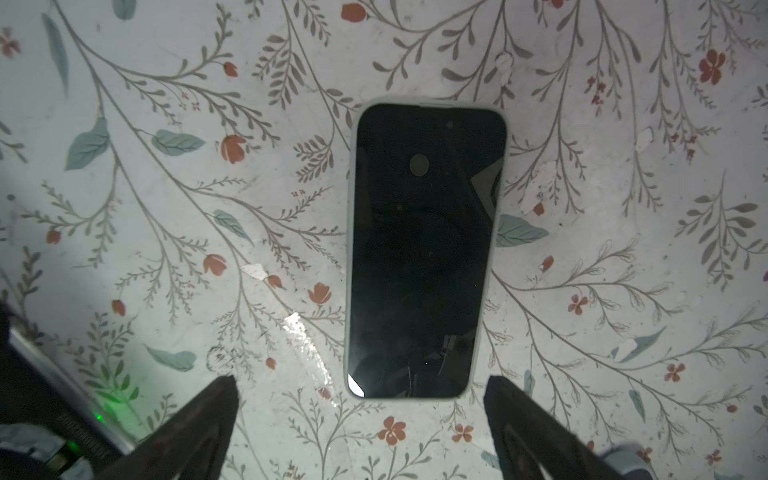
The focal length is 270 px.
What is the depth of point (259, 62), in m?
0.122
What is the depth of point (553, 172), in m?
0.138
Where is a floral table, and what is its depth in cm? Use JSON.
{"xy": [166, 124], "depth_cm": 12.6}
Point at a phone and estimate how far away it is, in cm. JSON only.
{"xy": [424, 249], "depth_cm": 14.4}
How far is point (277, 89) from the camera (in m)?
0.125
